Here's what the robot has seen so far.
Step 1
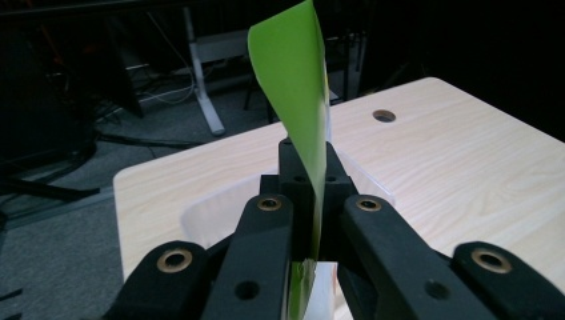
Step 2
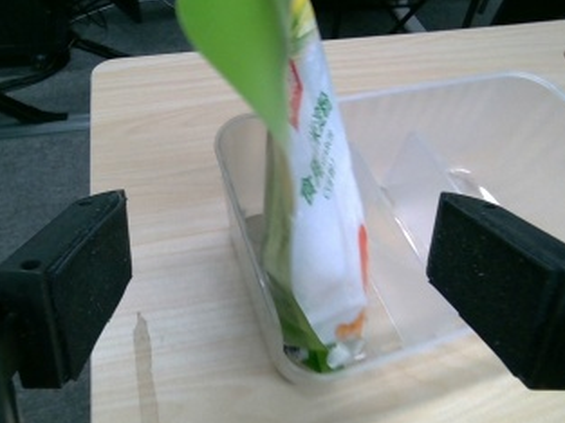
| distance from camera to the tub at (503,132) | 0.31 metres |
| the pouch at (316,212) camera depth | 0.16 metres |
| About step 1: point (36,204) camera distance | 1.23 metres |
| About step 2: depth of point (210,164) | 0.33 metres |
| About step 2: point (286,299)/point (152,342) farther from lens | point (152,342) |
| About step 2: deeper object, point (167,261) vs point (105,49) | point (105,49) |
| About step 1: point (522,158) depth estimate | 0.54 metres |
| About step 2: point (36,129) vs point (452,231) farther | point (36,129) |
